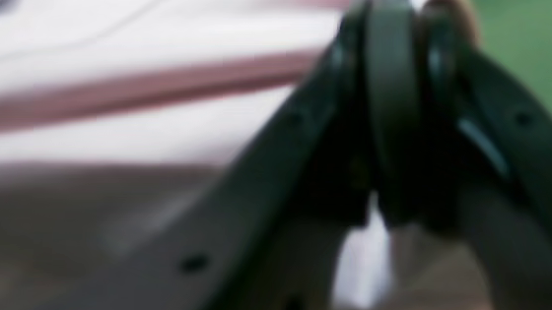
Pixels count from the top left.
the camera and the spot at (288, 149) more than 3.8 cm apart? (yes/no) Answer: Yes.
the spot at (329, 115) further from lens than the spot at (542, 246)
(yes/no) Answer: Yes.
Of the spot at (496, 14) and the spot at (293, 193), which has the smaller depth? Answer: The spot at (293, 193).
